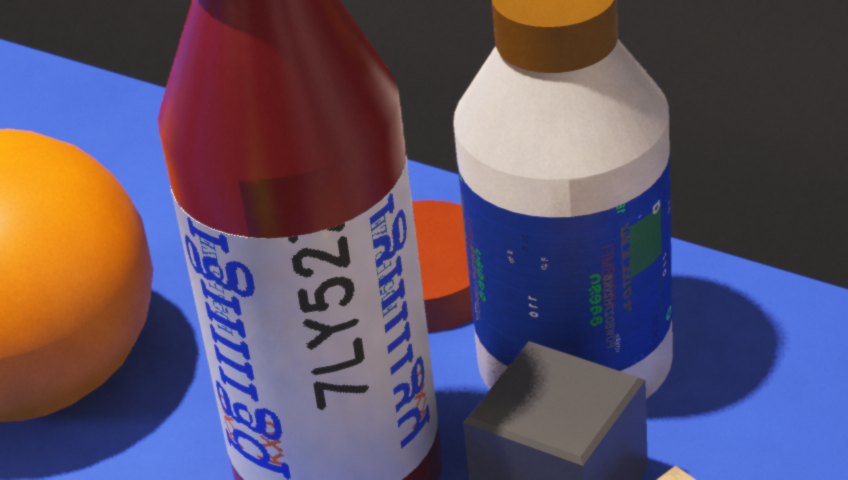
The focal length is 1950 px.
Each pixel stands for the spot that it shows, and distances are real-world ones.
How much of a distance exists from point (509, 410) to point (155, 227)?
170mm

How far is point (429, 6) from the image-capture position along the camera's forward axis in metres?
0.779

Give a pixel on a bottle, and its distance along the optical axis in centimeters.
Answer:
(566,193), 47.2 centimeters

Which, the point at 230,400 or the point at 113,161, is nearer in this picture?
the point at 230,400

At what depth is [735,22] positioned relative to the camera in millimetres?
702

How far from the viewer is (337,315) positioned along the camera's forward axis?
0.447 m

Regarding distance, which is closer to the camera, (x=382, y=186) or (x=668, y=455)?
(x=382, y=186)

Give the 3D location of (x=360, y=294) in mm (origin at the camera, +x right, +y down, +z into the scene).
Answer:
(-15, 12, 447)

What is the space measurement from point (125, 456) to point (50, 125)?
0.545 feet

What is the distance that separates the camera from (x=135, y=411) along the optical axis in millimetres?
539

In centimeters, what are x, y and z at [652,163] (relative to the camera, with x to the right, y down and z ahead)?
(5.6, -1.9, 48.0)

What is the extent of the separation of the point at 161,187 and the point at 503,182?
0.579 ft

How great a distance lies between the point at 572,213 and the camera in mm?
476

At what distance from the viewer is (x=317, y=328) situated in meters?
0.448

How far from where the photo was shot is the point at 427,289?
0.548 m

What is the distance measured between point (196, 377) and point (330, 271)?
0.121 metres

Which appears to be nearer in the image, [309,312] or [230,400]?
[309,312]

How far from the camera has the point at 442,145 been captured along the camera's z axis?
32.39 inches
